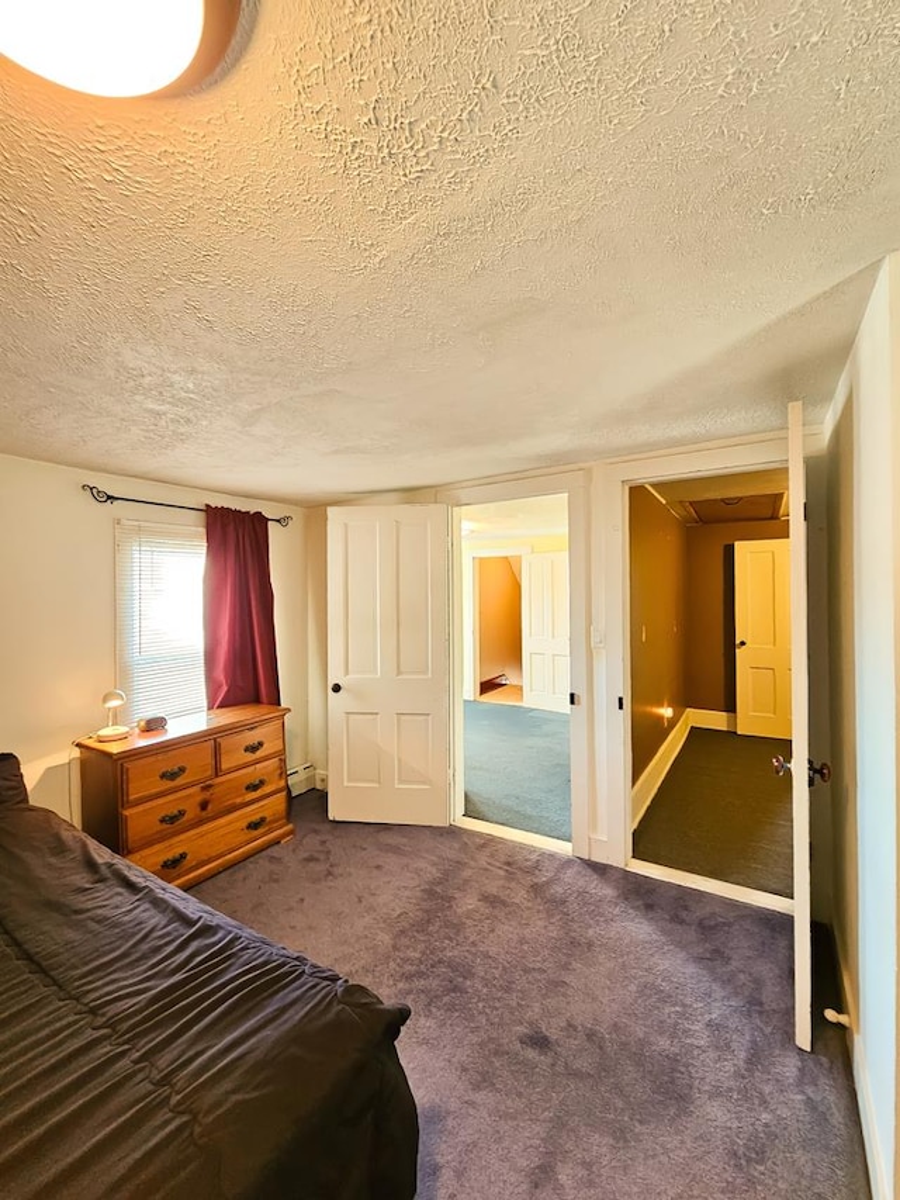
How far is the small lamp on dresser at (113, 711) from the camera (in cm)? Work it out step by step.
Opposite edges: (112, 689), (112, 741)
True span ≈ 26.7 cm
Apparent span = 741 − 689 = 52 px
Focal length ≈ 500 px
Distance from the camera = focal length × true span ÷ apparent span = 500 × 26.7 ÷ 52 = 256.7 cm
